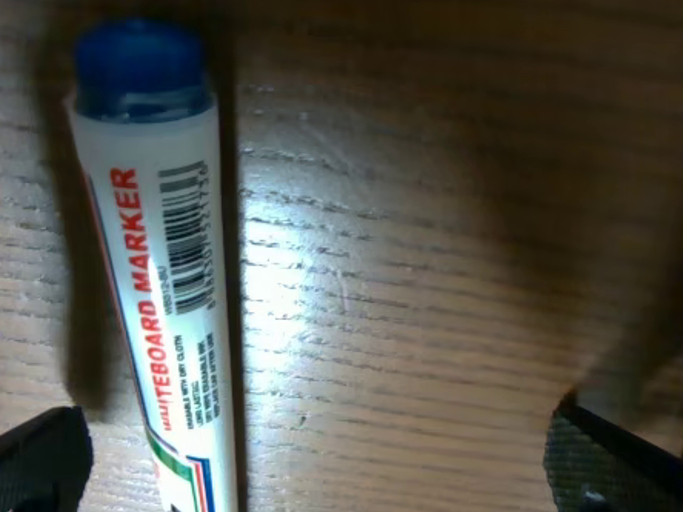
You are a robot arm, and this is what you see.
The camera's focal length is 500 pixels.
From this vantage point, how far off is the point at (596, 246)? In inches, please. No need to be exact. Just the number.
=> 3
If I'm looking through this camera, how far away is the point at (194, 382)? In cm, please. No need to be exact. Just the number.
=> 7
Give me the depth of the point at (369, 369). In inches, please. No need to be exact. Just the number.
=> 4
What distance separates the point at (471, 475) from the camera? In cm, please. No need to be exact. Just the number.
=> 11
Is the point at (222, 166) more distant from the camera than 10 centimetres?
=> no
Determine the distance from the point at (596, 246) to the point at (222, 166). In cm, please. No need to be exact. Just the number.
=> 6
